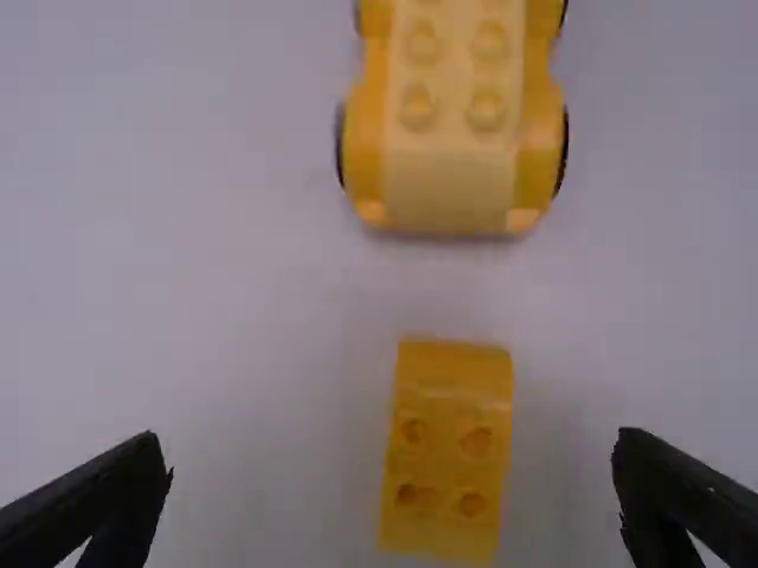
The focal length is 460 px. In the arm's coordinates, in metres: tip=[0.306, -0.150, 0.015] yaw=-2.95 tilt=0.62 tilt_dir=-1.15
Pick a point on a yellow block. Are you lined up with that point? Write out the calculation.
Yellow block: at (447, 454)
Going straight down, the gripper lands at: (407, 435)
Gap right in the image ~ 0.009 m
Gap up in the image ~ -0.004 m
Image right, in the arm's axes = (cos(yaw), sin(yaw)) = (cos(-2.95), sin(-2.95)) = (-0.982, -0.190)
Image up, in the arm's axes = (-sin(yaw), cos(yaw)) = (0.190, -0.982)
Move = gap right * image right + gap up * image up = 0.009 * (-0.982, -0.190) + (-0.004) * (0.190, -0.982) = (-0.010, 0.002) m
Goal = tip + move = (0.306, -0.150) + (-0.010, 0.002) = (0.296, -0.148) m
Distance to move = sqrt((-0.010)**2 + 0.002**2) = 0.010 m
Lined up (within 0.02 m)? 0.010 < 0.02, so yes
